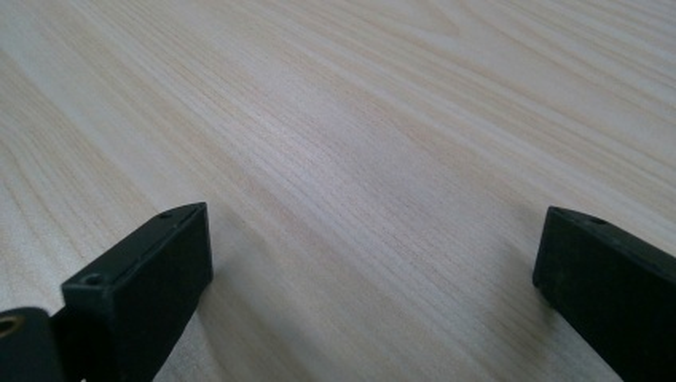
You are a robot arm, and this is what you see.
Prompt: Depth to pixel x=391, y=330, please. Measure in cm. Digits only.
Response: 9.2

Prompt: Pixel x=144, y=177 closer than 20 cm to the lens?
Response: yes

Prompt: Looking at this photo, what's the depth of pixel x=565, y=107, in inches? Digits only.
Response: 5.0

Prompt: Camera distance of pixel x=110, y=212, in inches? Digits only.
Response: 4.2

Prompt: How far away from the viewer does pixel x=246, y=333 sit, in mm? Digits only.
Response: 92

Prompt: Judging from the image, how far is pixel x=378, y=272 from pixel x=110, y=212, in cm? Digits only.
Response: 8.5

